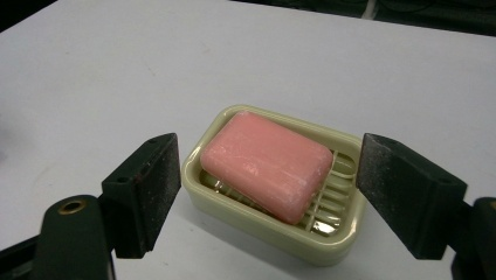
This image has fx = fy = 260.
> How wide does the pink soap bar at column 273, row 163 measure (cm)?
5.2 cm or so.
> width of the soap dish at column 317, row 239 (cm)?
Looks like 12.0 cm.
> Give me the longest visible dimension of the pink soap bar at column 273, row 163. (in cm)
7.6 cm end to end.
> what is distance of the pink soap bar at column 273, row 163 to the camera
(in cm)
About 16.0 cm from the camera.
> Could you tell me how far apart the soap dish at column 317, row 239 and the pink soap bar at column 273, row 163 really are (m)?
Somewhere around 0.050 m.
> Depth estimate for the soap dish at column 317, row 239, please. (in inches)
5.6 in from the camera.
